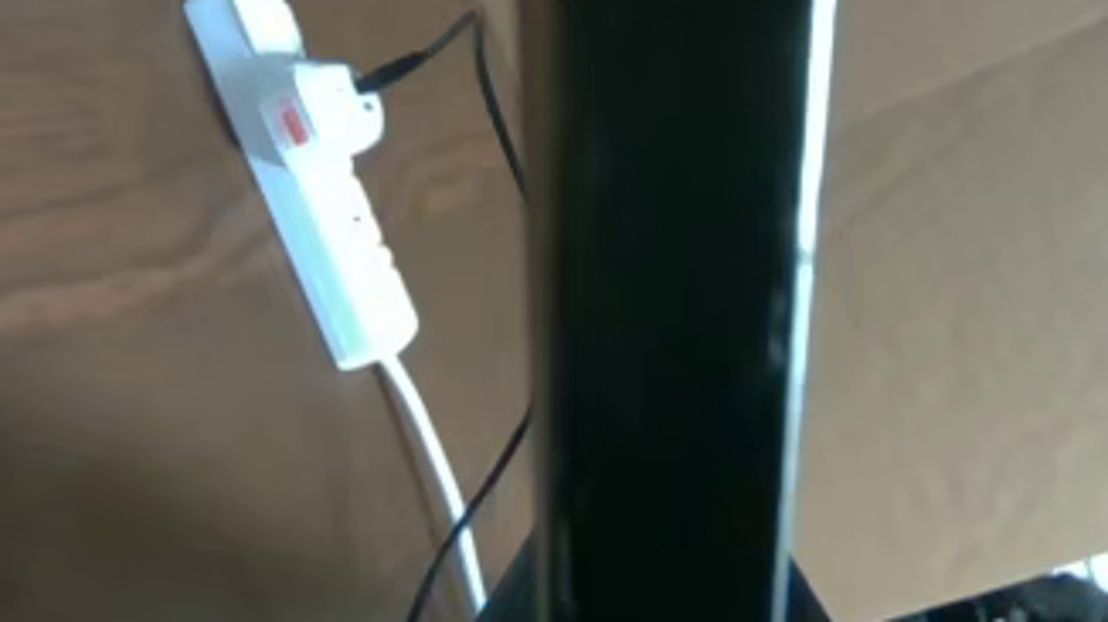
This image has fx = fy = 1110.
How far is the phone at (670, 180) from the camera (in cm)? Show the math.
True size ≈ 1.3 cm
Endpoints: (531, 180), (820, 180)
Size in pixels = 820 - 531 = 289 px
Depth = focal length × true size / size in pixels = 1110 × 1.3 / 289 = 5.0 cm
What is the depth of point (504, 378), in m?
0.731
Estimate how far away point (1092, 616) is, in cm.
349.3
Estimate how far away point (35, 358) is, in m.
0.385
